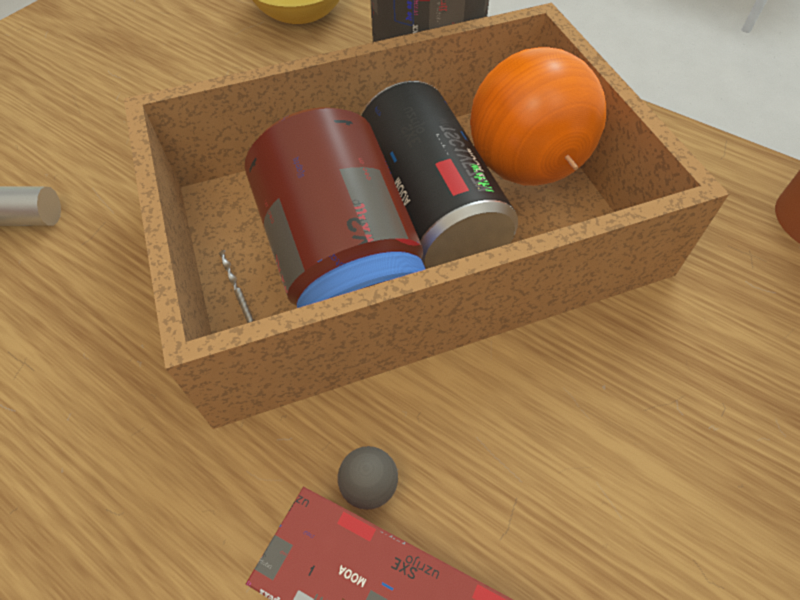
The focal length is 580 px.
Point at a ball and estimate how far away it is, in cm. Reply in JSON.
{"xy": [367, 477], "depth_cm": 27.5}
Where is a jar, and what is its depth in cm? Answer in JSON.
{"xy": [330, 206], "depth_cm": 28.9}
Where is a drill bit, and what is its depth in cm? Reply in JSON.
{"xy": [237, 290], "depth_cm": 36.2}
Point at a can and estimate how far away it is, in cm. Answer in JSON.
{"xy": [439, 174], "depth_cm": 33.2}
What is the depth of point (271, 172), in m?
0.304
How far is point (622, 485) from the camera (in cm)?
30.1
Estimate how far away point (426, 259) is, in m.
0.337
